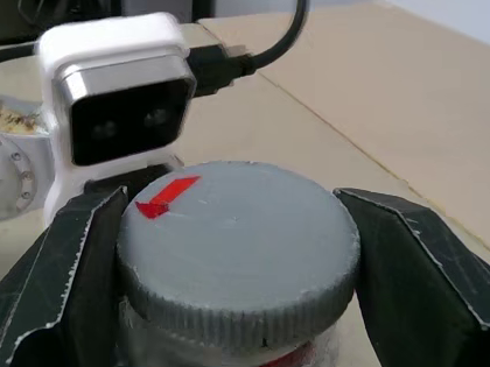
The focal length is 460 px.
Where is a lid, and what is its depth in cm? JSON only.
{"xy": [238, 253], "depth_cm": 8.5}
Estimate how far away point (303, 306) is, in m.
0.076
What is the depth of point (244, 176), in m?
0.106
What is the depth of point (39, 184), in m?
0.232
